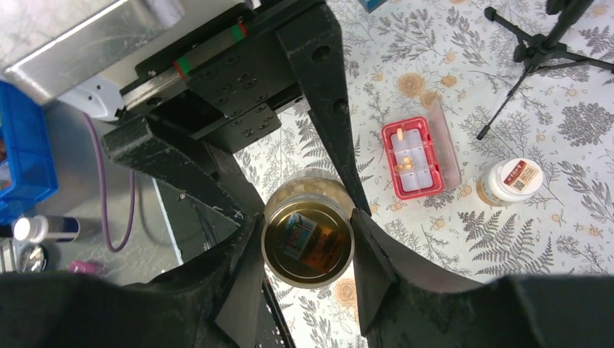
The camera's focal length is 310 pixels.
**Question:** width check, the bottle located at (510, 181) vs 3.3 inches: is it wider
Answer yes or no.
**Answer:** no

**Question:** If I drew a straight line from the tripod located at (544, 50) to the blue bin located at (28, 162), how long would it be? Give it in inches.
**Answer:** 35.4 inches

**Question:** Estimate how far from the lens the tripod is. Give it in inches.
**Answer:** 14.5 inches

